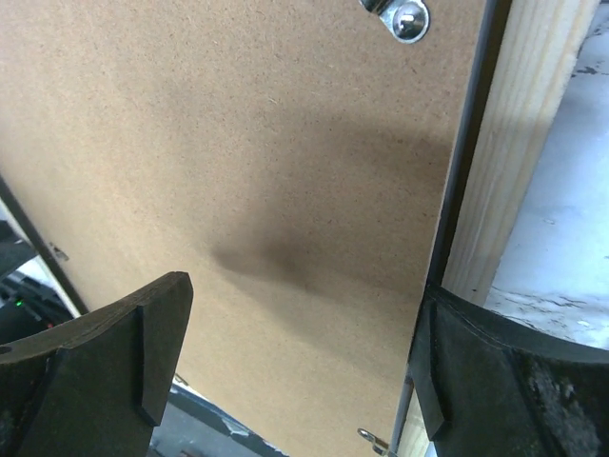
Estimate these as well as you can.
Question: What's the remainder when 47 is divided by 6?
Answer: 5

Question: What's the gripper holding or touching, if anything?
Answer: Looks like the edge of a framed brown board

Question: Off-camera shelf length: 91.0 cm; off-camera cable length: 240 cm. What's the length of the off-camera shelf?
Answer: 91.0 cm

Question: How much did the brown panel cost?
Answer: Can't tell from the photo

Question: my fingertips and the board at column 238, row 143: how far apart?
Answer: Straight-line range from the fingertips to the board at column 238, row 143: 5.7 cm.

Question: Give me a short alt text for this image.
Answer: Black gripper fingers near a brown board

